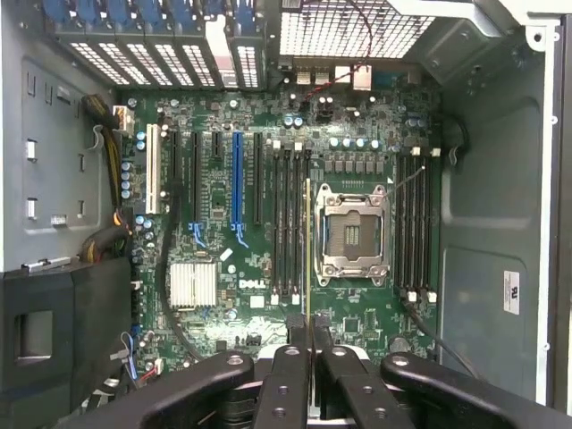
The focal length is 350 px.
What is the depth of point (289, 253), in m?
0.36
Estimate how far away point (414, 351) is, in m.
0.37
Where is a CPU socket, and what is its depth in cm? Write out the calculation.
Location: (352, 221)
Opposite edges: (352, 194), (352, 277)
Size in the image = 277 - 194 = 83 px
Physical size: about 8.4 cm
Depth = focal length * physical size / size in the image = 350 * 8.4 / 83 = 35.4 cm
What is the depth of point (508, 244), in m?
0.26
